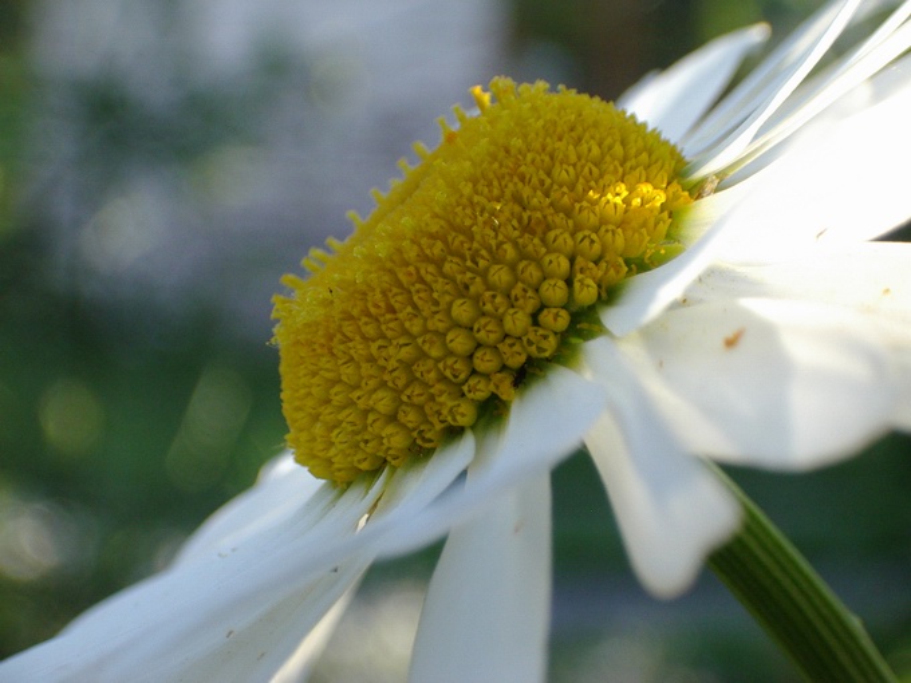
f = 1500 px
Along the camera's viewing axis, the textured yellow disc is 2.3 in out.
The depth of the white daisy petal at [766, 379] is 1.8 in.
The distance between the lens and pixel [813, 415] is 1.7 in.
The distance from pixel [631, 146] to the white daisy petal at [766, 379] is 0.7 in.
As the crow flies, the textured yellow disc at [468, 276] to pixel [813, 415] is 0.7 in.
The estimated depth of pixel [713, 418] from the camera is 1.8 in.
